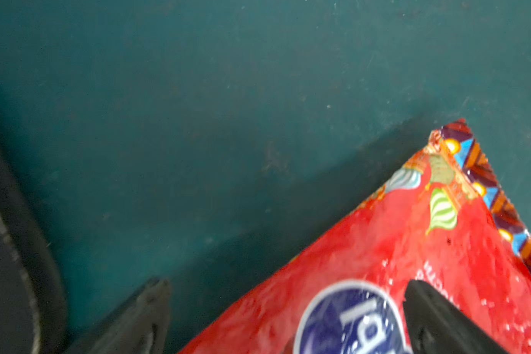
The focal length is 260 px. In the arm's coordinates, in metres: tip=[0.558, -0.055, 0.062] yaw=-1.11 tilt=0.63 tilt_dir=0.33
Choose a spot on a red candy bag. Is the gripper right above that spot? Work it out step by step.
Red candy bag: pixel (315, 330)
Spot straight below the gripper: (282, 272)
Error right in the picture ≈ 0.012 m
Error up in the picture ≈ -0.017 m
Picture right, in the arm's axes = (cos(yaw), sin(yaw)) = (cos(-1.11), sin(-1.11)) = (0.445, -0.896)
Picture up, in the arm's axes = (-sin(yaw), cos(yaw)) = (0.896, 0.445)
Move = error right × picture right + error up × picture up = 0.012 × (0.445, -0.896) + (-0.017) × (0.896, 0.445) = (-0.010, -0.018) m
New position = tip + move = (0.558, -0.055) + (-0.010, -0.018) = (0.548, -0.073) m
Distance to move = √((-0.010)² + (-0.018)²) = 0.021 m
Lined up (within 0.02 m)? 0.021 ≥ 0.02, so no
